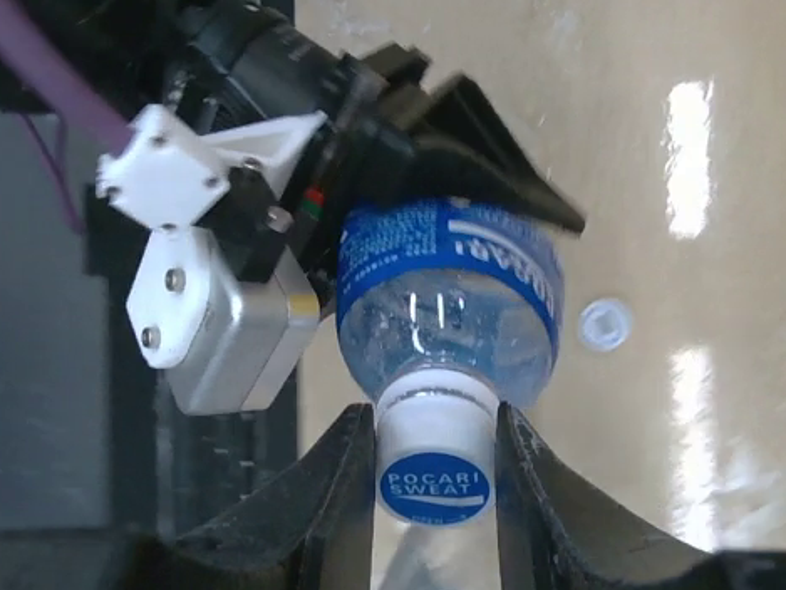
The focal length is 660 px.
In this photo, the way the whitish cap seen at 605,324 must go, left or right, to reach the blue-labelled bottle is left.
If the whitish cap seen at 605,324 were picked up and set down at the blue cap seen at 434,490, it would have traveled across the image to the left.
the blue cap seen at 434,490 is the destination; in depth from the camera, the whitish cap seen at 605,324 goes closer
Along the image's vertical axis, the whitish cap seen at 605,324 is displaced from the blue cap seen at 434,490 in this direction: up.
Toward the blue cap seen at 434,490, the blue-labelled bottle must move in the image in this vertical direction: down.
toward the whitish cap seen at 605,324, the camera-relative depth direction for the blue-labelled bottle: farther
